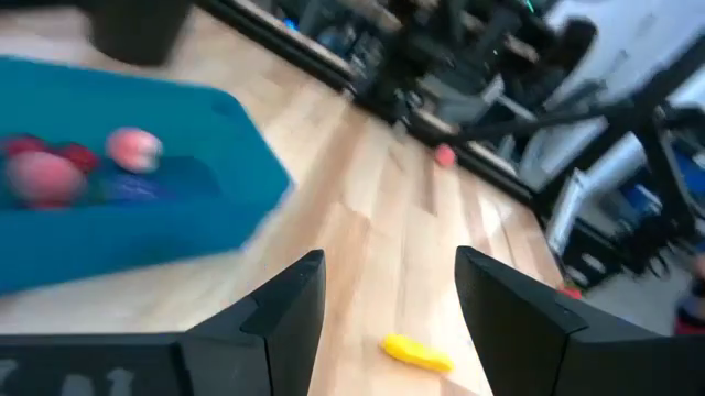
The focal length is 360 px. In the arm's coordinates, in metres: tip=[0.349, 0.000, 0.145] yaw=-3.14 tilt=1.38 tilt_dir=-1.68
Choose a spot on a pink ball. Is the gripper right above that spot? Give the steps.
Pink ball: pixel (133, 149)
Spot straight below the gripper: below the picture
Error right in the picture ≈ -0.134 m
Error up in the picture ≈ 0.154 m
Picture right, in the arm's axes = (cos(yaw), sin(yaw)) = (cos(-3.14), sin(-3.14)) = (-1.000, -0.002)
Picture up, in the arm's axes = (-sin(yaw), cos(yaw)) = (0.002, -1.000)
Move = error right * picture right + error up * picture up = -0.134 * (-1.000, -0.002) + 0.154 * (0.002, -1.000) = (0.134, -0.154) m
New position = tip + move = (0.349, 0.000) + (0.134, -0.154) = (0.483, -0.154) m
Distance to move = sqrt(0.134^2 + (-0.154)^2) = 0.204 m
Lined up (within 0.02 m)? 0.204 >= 0.02, so no
